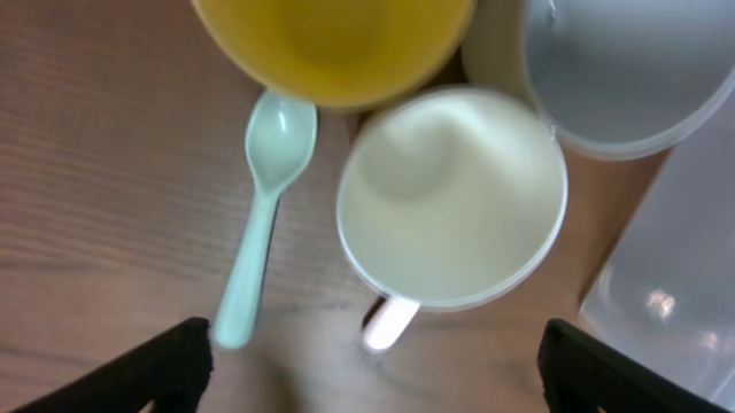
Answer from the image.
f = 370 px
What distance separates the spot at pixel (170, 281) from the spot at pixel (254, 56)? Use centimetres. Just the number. 15.4
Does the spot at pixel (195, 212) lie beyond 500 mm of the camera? nope
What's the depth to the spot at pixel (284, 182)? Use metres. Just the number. 0.192
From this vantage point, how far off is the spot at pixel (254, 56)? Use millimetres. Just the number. 112
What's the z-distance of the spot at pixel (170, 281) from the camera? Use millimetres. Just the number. 211
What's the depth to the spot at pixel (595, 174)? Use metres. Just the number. 0.219
